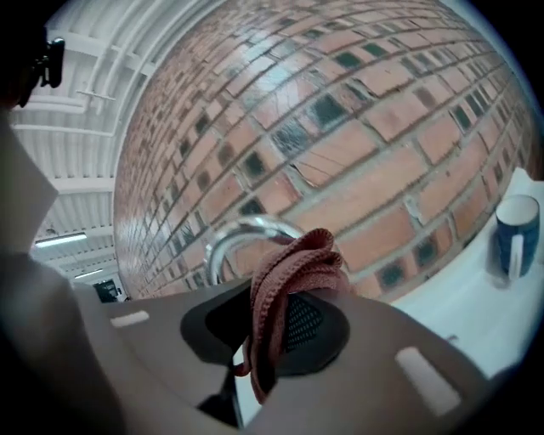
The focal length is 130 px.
For the cloth near <292, 285> and the point at <271, 194>, which is farther from the camera?
The point at <271, 194>.
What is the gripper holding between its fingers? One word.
cloth
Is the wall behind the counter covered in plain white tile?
no, it's brick
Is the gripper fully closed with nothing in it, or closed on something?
closed on something
How far is the point at <181, 230> from where the picture was taken?
30.6 centimeters.
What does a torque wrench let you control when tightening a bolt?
the tightening torque
